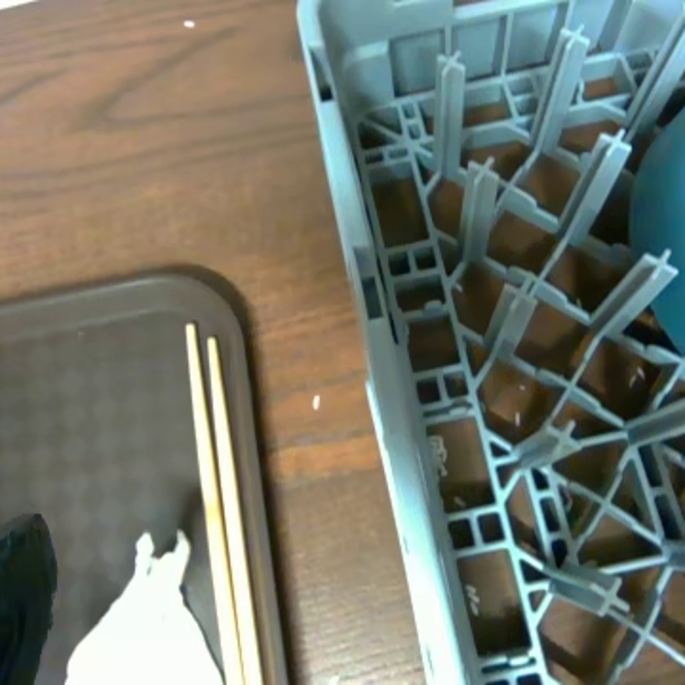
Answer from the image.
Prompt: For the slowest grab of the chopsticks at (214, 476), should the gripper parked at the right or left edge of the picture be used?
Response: right

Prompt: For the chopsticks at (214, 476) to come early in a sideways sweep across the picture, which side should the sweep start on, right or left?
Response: left

